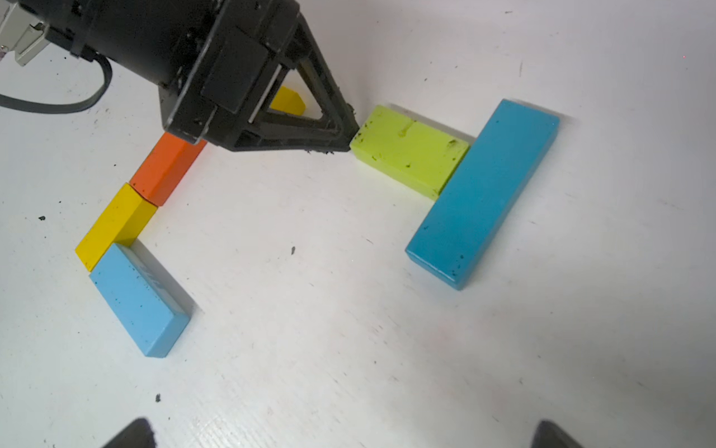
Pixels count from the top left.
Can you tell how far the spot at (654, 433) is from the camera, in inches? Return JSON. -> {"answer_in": 5.7}
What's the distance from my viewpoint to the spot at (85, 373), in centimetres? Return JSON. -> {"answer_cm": 24.0}
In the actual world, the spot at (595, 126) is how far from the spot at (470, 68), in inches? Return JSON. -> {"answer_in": 2.9}
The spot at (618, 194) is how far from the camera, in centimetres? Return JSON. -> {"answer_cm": 17.9}
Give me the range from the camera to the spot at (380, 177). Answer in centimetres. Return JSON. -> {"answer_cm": 22.2}
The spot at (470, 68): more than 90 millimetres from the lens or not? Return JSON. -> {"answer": true}
